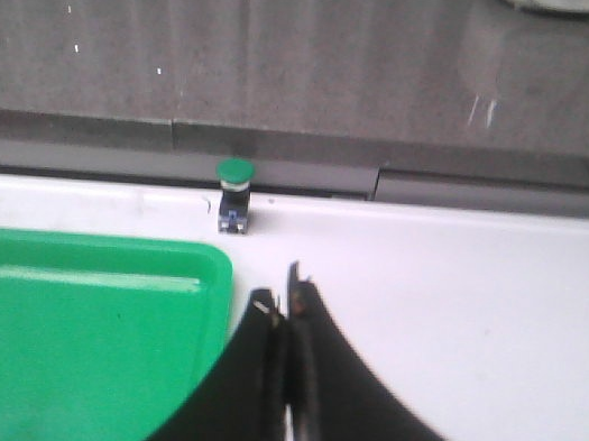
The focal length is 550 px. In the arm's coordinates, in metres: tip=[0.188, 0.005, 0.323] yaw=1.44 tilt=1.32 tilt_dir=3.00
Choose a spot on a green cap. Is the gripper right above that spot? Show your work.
Green cap: at (235, 171)
Going straight down, the gripper lands: below the picture
Error right in the picture ~ -0.037 m
Error up in the picture ~ 0.369 m
Picture right, in the arm's axes = (cos(yaw), sin(yaw)) = (cos(1.44), sin(1.44)) = (0.130, 0.991)
Picture up, in the arm's axes = (-sin(yaw), cos(yaw)) = (-0.991, 0.130)
Move = error right * picture right + error up * picture up = -0.037 * (0.130, 0.991) + 0.369 * (-0.991, 0.130) = (-0.370, 0.011) m
Goal = tip + move = (0.188, 0.005) + (-0.370, 0.011) = (-0.182, 0.016) m
Distance to move = sqrt((-0.370)**2 + 0.011**2) = 0.370 m
Lined up (within 0.02 m)? 0.370 >= 0.02, so no
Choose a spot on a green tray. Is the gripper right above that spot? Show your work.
Green tray: at (65, 342)
Going straight down, the gripper lands: below the picture
Error right in the picture ~ -0.167 m
Error up in the picture ~ 0.219 m
Picture right, in the arm's axes = (cos(yaw), sin(yaw)) = (cos(1.44), sin(1.44)) = (0.130, 0.991)
Picture up, in the arm's axes = (-sin(yaw), cos(yaw)) = (-0.991, 0.130)
Move = error right * picture right + error up * picture up = -0.167 * (0.130, 0.991) + 0.219 * (-0.991, 0.130) = (-0.239, -0.137) m
Goal = tip + move = (0.188, 0.005) + (-0.239, -0.137) = (-0.051, -0.132) m
Distance to move = sqrt((-0.239)**2 + (-0.137)**2) = 0.275 m
Lined up (within 0.02 m)? 0.275 >= 0.02, so no
